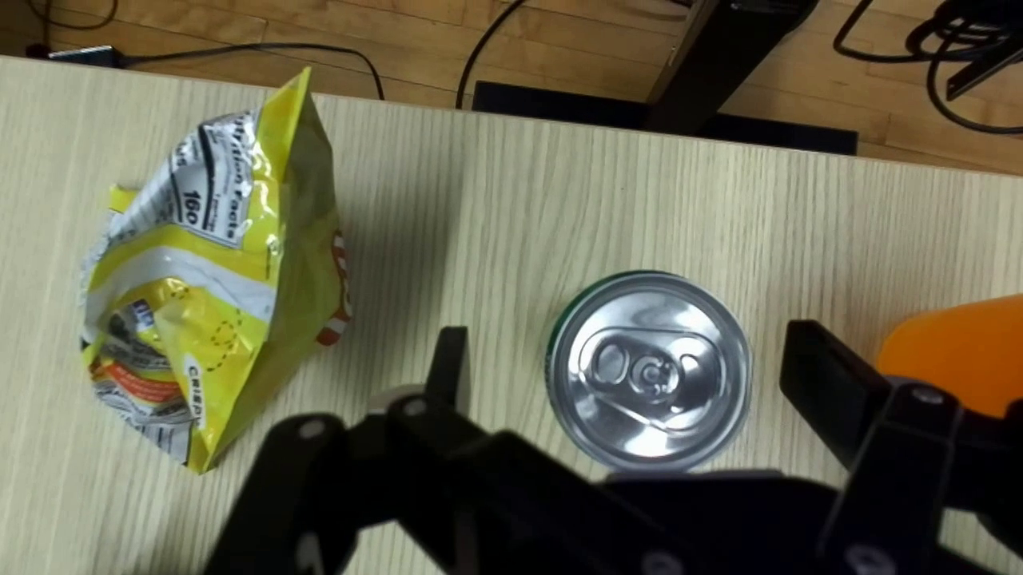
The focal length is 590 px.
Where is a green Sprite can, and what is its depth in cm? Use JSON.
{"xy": [651, 375], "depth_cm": 15.4}
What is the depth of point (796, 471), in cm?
25.9
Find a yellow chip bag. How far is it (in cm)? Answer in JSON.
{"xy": [216, 288], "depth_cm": 18.9}
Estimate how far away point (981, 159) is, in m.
1.054
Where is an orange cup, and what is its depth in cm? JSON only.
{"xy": [967, 344], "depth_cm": 19.8}
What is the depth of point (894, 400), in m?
0.117
